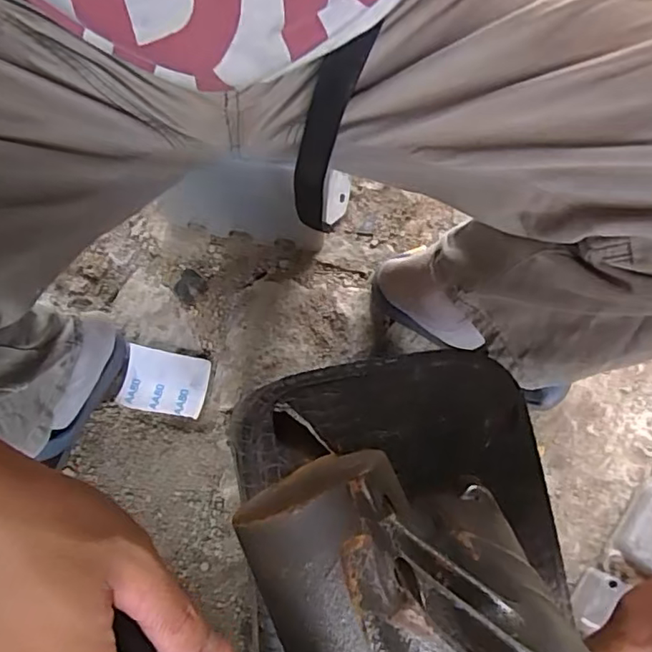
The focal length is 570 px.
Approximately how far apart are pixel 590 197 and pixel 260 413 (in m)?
0.23

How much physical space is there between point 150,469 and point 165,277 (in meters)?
0.23

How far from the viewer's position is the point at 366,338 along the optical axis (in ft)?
2.23

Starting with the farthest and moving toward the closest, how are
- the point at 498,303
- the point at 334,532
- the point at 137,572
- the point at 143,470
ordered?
the point at 143,470, the point at 498,303, the point at 334,532, the point at 137,572

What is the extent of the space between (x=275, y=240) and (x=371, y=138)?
305 millimetres

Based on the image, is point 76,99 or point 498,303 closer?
point 76,99

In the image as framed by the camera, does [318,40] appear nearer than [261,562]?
No

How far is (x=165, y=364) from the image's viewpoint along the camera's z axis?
2.183ft

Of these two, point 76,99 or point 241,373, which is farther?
point 241,373

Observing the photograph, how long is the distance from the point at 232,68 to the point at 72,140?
4.28 inches

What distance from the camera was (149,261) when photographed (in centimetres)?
69.5

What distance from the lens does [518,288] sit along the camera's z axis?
448 mm

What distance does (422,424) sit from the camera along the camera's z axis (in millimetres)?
376

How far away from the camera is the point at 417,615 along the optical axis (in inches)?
4.86

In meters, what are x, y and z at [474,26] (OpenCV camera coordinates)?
(0.083, -0.168, 0.342)

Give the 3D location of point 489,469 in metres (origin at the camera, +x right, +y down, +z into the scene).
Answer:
(0.108, 0.097, 0.376)

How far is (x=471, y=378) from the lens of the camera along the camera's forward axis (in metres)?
0.38

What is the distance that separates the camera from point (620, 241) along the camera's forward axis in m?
0.32

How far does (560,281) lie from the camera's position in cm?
40.0

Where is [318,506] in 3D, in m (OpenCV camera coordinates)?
(-0.004, 0.080, 0.245)

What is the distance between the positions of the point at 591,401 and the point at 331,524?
540mm

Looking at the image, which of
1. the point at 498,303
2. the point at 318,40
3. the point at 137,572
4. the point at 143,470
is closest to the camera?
the point at 137,572

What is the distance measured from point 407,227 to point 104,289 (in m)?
0.38
